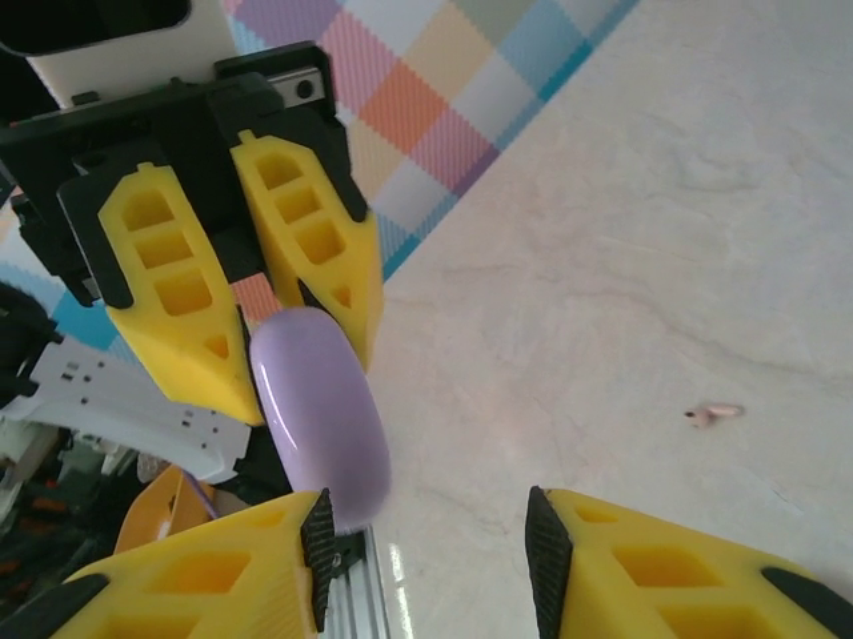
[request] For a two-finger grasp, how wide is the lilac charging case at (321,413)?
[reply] About 2.1 centimeters.
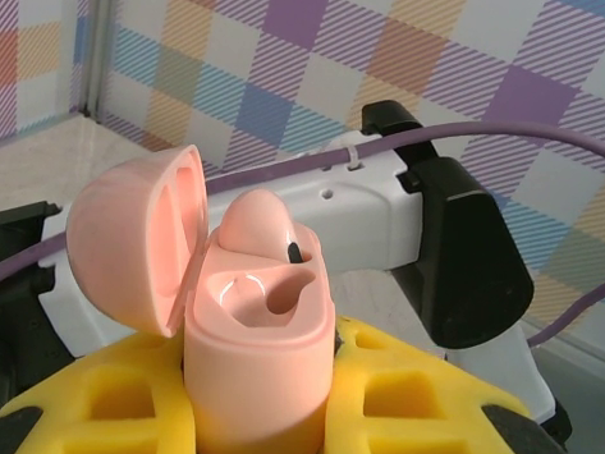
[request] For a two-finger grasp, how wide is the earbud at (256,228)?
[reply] About 1.2 centimeters.
